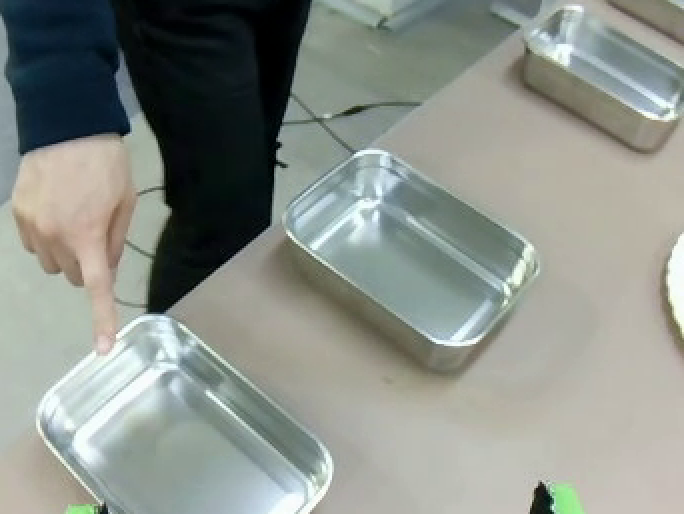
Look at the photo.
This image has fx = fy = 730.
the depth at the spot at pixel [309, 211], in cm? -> 59.0
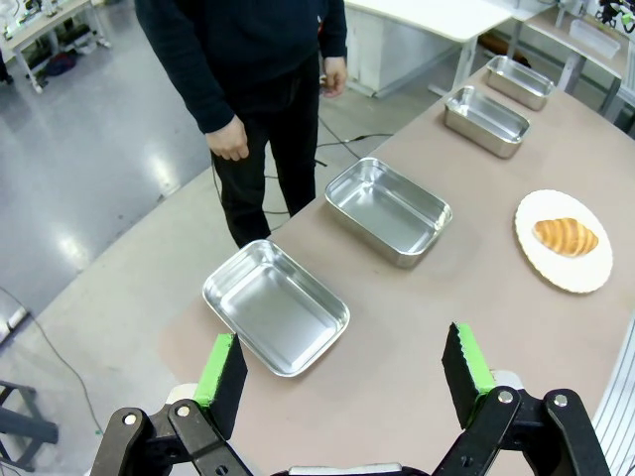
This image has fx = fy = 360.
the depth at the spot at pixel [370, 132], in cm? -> 201.6
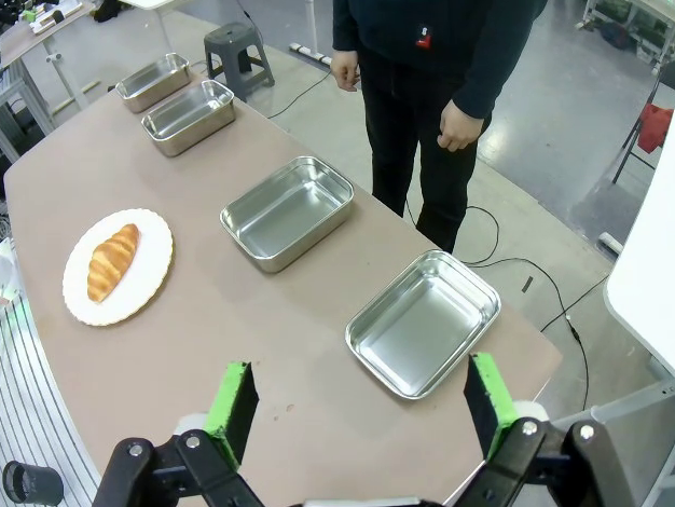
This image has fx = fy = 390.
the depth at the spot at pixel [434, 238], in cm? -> 133.9
